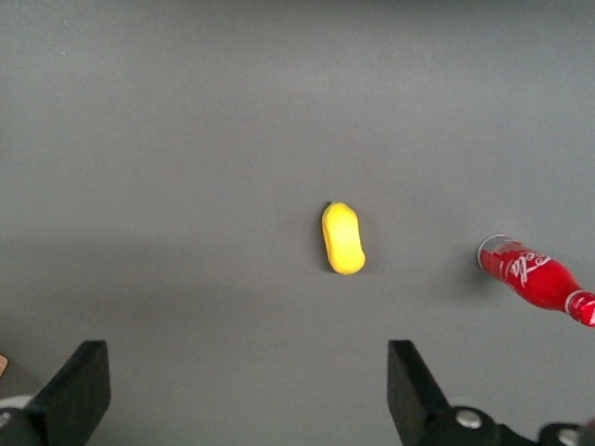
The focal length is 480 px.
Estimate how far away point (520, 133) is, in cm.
57.4
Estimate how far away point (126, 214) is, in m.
0.579
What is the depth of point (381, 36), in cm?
55.6
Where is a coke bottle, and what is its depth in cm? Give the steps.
Pixel: (539, 278)
Opposite edges: (532, 302), (556, 260)
Size in the image = √((556 − 532)² + (302 − 260)²) = 48 px
Physical size ≈ 5.1 cm
Depth = focal length × physical size ÷ size in the image = 480 × 5.1 ÷ 48 = 51.0 cm
